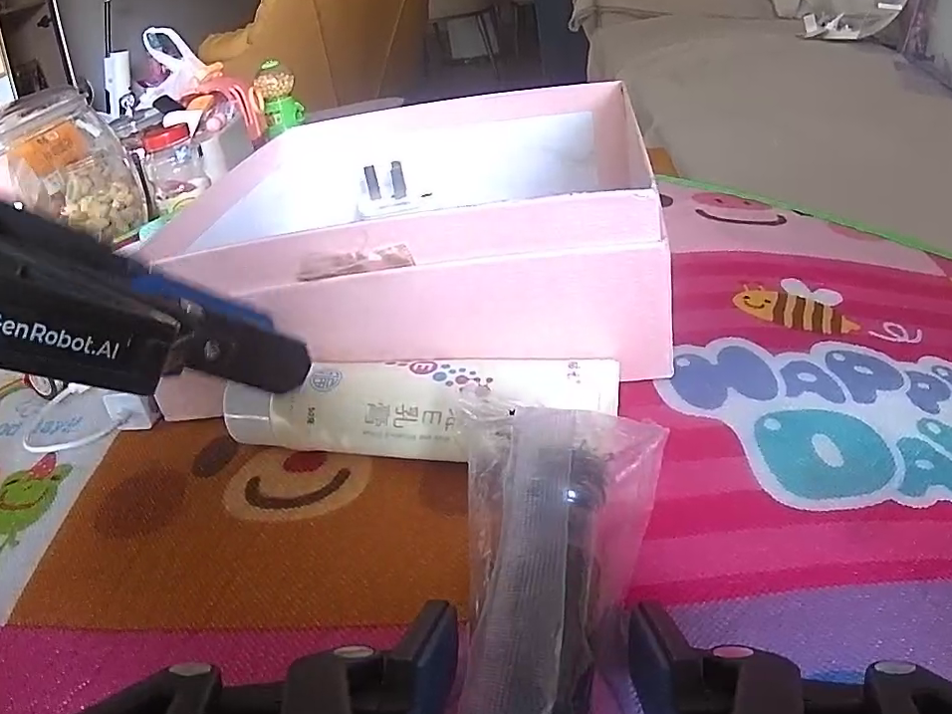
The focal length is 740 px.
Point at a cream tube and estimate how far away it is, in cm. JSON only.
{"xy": [431, 405], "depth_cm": 23.0}
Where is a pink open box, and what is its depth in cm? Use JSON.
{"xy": [491, 291], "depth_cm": 23.4}
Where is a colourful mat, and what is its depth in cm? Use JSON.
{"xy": [879, 450], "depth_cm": 21.9}
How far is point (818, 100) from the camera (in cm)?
89.9
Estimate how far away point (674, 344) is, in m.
0.271
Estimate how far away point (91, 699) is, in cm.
16.8
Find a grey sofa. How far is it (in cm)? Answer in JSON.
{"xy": [929, 112], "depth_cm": 80.2}
